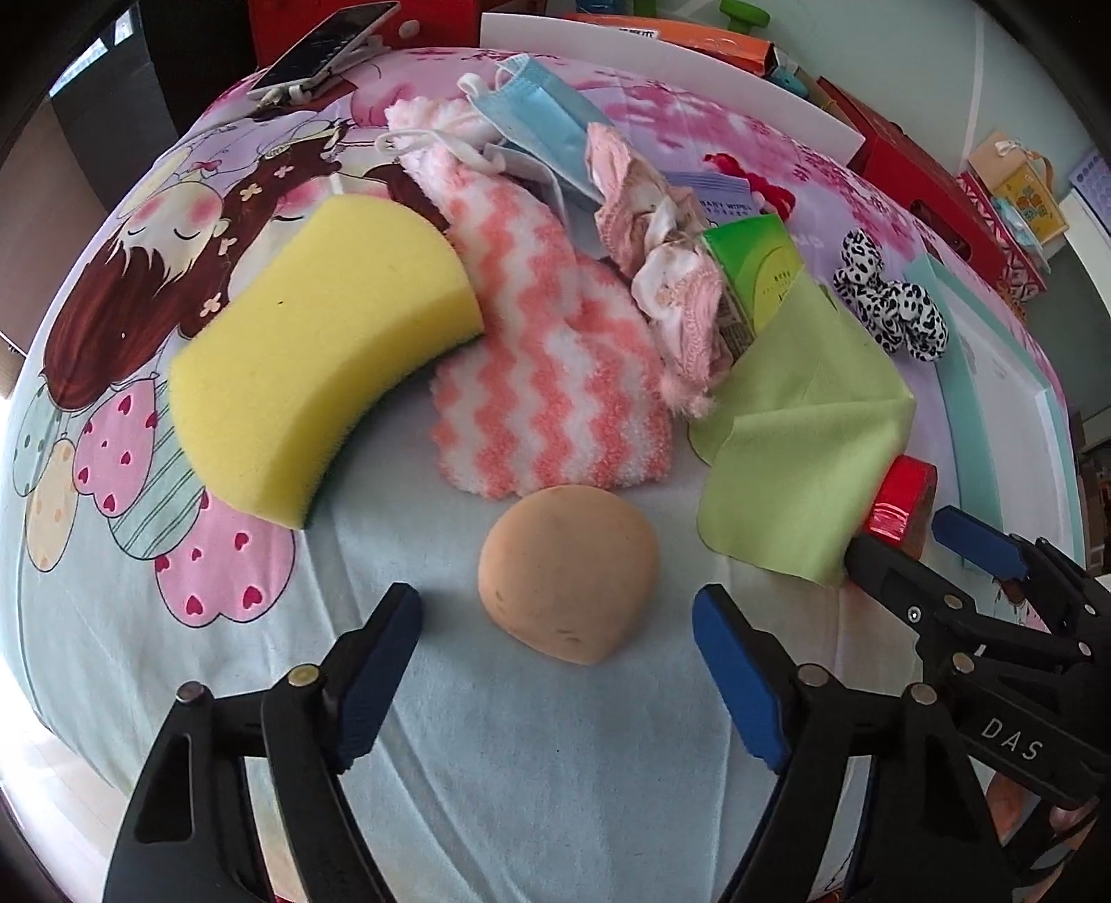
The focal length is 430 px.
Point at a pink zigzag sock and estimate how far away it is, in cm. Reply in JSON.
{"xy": [548, 388], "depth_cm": 12.2}
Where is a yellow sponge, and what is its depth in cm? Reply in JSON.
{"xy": [312, 388], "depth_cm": 9.1}
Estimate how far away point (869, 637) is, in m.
0.130
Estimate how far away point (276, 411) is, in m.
0.090
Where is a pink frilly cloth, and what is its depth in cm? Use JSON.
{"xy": [660, 243], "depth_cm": 11.4}
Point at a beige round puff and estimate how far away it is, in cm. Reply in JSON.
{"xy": [570, 580], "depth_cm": 10.6}
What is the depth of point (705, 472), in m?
0.138
